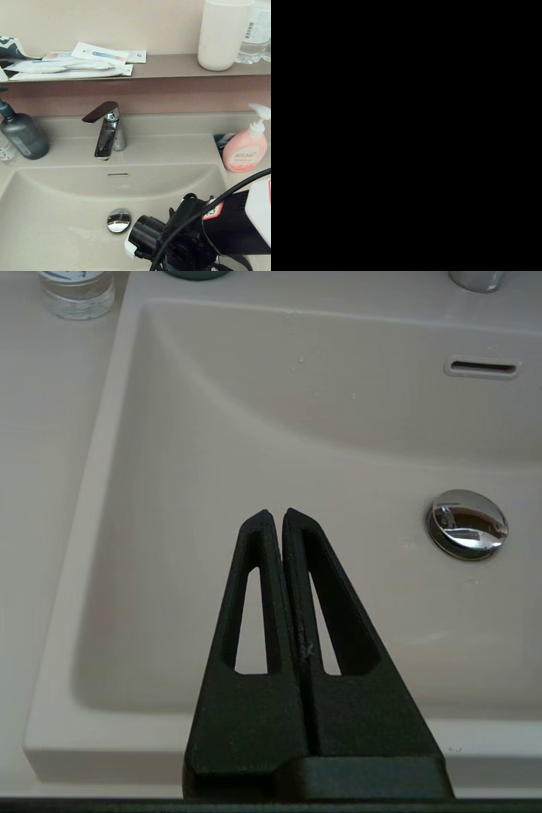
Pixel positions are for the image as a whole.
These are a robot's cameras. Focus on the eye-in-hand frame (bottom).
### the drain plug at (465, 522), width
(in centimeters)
Best guess: 6.9 centimeters.

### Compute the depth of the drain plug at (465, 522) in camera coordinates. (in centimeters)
Looks like 43.1 centimeters.

